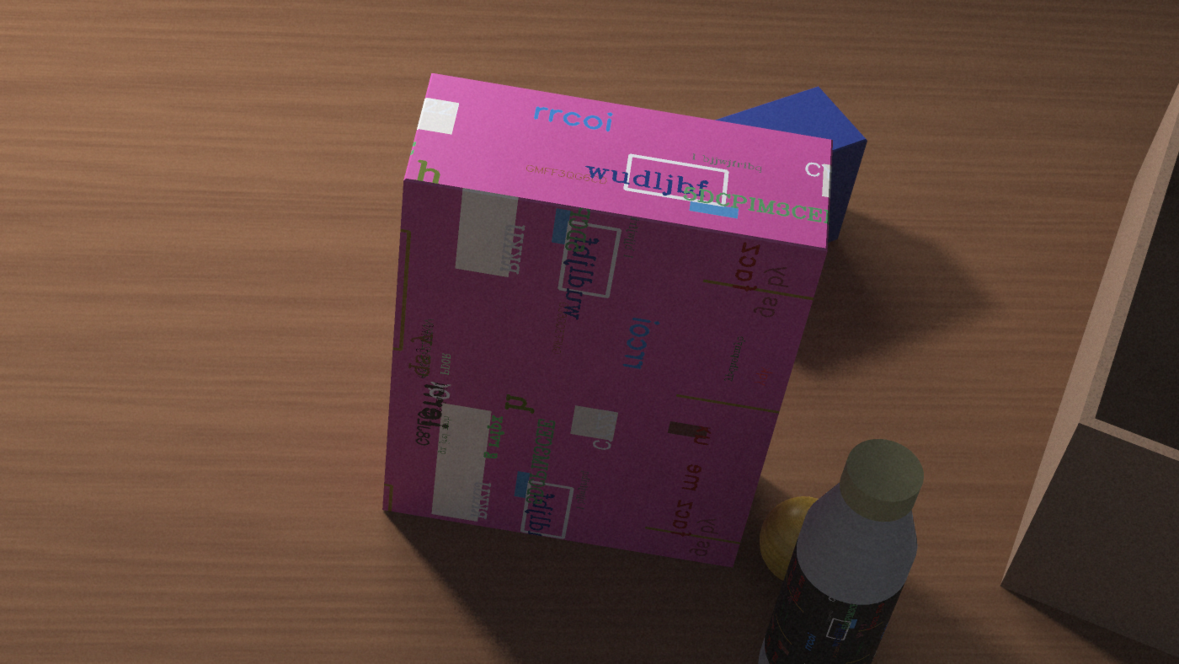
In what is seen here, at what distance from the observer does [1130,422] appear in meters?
0.976

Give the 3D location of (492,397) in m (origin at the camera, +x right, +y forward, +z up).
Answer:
(-0.040, 0.824, -0.027)

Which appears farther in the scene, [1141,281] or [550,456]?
[1141,281]

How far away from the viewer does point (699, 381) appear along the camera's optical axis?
2.628 ft

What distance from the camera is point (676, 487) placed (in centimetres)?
85.4

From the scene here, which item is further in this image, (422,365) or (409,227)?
(422,365)

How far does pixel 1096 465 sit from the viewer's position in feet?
2.716

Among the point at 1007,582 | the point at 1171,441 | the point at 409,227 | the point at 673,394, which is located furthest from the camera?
the point at 1171,441

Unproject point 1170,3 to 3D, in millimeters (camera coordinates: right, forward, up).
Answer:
(354, 1208, 200)

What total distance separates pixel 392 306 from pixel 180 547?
172 millimetres

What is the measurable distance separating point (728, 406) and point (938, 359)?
217 millimetres

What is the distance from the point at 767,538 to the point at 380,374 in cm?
20.4

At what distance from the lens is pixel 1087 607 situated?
35.09 inches

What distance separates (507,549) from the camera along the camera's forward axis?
0.886 metres

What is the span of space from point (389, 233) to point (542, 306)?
24.5 cm

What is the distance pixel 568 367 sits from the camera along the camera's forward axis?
80.4 cm

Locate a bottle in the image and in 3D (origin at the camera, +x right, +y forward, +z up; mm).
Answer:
[849, 562], at (101, 771, -90)

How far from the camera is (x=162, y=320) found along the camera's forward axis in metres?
0.951
